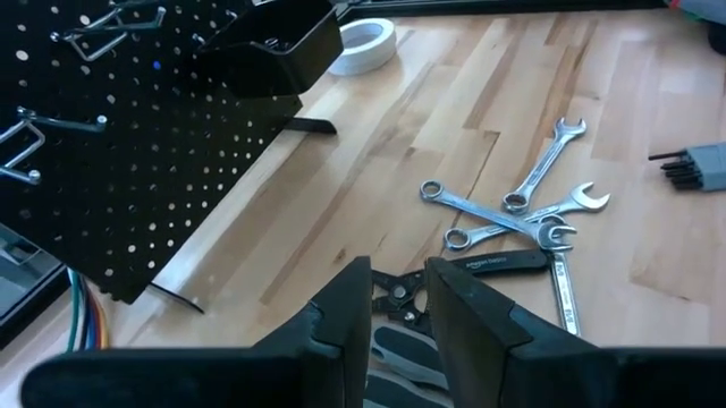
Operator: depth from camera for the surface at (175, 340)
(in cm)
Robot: 31.9 cm
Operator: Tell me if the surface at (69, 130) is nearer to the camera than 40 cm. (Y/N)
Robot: Y
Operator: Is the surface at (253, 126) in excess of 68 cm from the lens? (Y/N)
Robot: N
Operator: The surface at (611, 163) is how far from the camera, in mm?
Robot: 327 mm
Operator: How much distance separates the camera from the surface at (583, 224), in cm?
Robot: 29.4 cm
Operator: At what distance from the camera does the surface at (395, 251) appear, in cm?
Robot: 32.5 cm
